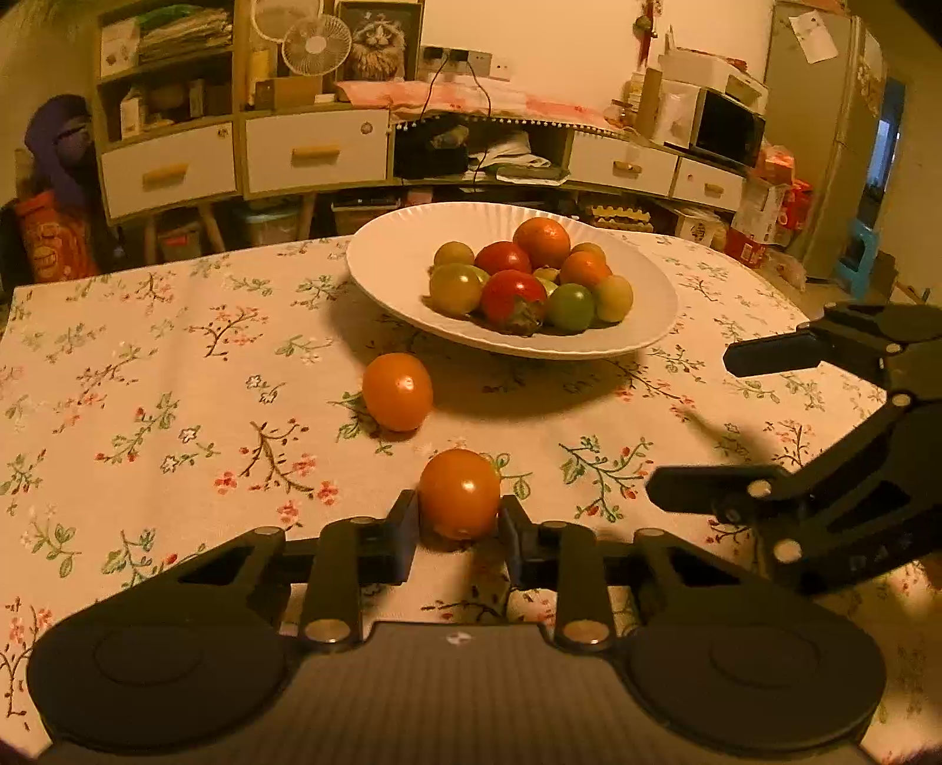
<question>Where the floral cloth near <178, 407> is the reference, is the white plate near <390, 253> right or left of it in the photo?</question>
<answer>right</answer>
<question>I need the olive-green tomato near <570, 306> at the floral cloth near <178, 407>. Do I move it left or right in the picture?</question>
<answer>left</answer>
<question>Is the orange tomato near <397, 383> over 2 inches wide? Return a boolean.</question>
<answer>false</answer>
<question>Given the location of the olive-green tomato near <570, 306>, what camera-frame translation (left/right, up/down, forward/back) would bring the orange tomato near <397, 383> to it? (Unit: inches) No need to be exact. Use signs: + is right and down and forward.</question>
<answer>[3, -2, 2]</answer>
